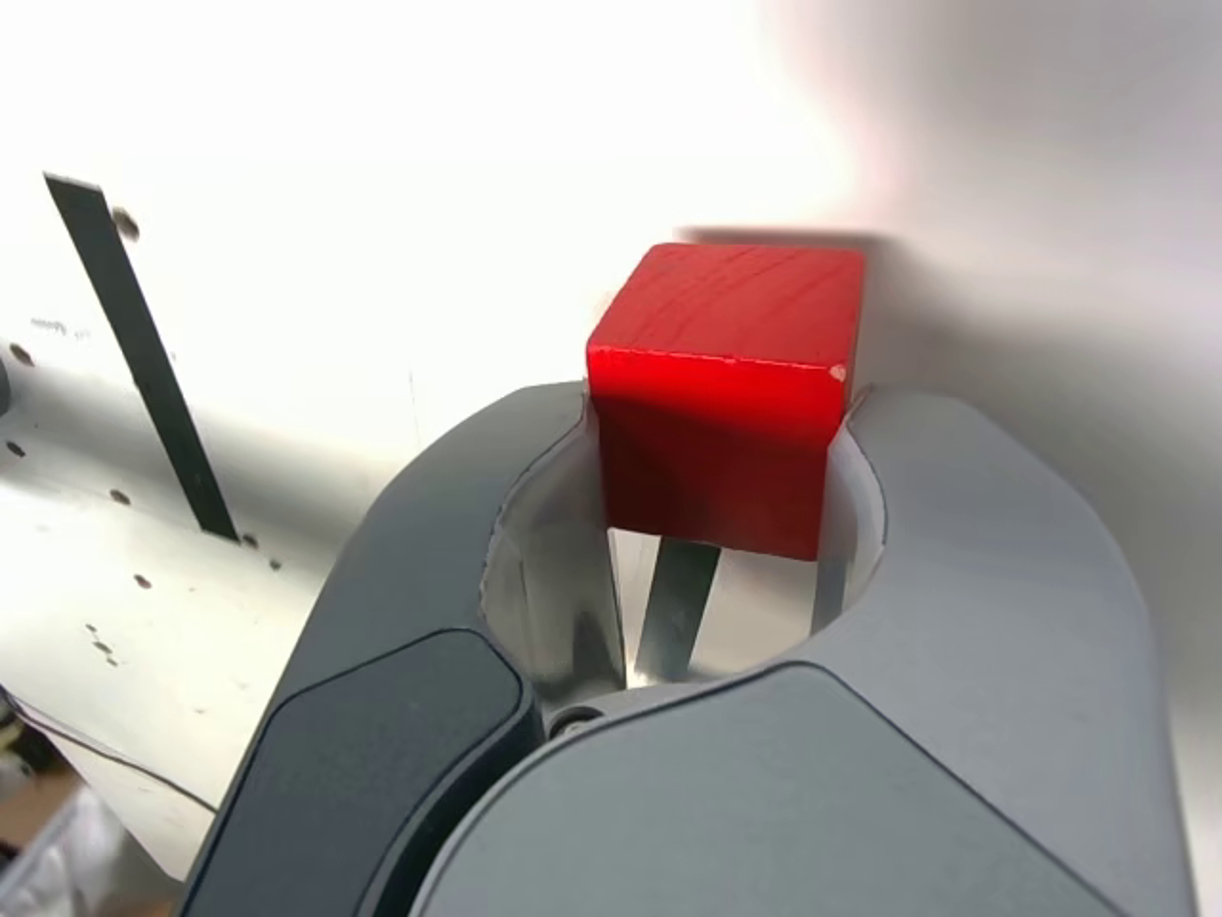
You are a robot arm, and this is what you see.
The red cube is approximately 4 centimeters in width.
The object referred to as the red cube is roughly 5 centimeters long.
The distance from the camera to the red cube is 10 centimeters.
